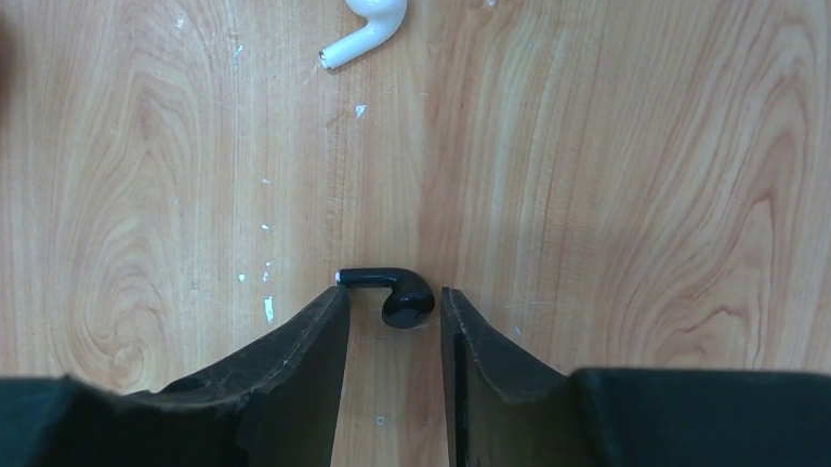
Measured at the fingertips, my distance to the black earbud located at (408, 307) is 6 mm.
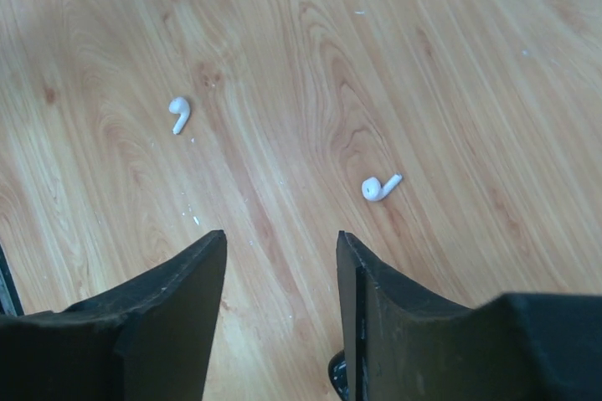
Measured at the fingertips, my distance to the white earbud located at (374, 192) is 145 mm.
